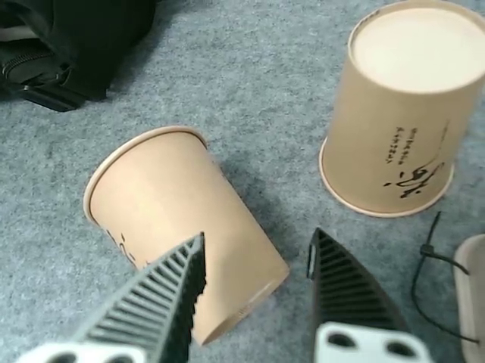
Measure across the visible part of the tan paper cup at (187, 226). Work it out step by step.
True span ~ 5.7 cm
Opposite edges: (141, 268), (231, 188)
Span in pixels = sqrt((231 - 141)**2 + (268 - 188)**2) = 120 px
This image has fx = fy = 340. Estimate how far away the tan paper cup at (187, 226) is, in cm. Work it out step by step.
Depth = focal length * true span / span in pixels = 340 * 5.7 / 120 = 16.1 cm
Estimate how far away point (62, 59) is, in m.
0.242
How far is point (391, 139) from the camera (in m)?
0.148
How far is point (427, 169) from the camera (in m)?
0.163
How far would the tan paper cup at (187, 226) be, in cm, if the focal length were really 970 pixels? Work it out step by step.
Depth = focal length * true span / span in pixels = 970 * 5.7 / 120 = 46.1 cm
